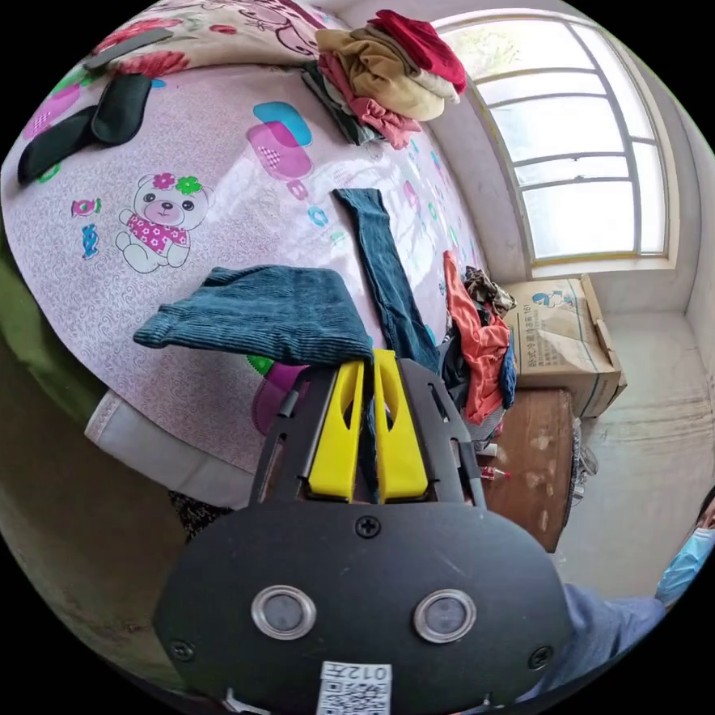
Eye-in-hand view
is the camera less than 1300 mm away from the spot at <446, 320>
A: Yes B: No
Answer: A: Yes
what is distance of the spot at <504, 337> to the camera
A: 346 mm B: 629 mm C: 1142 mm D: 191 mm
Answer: C: 1142 mm
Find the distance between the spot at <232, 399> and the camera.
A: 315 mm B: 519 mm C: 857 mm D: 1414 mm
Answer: A: 315 mm
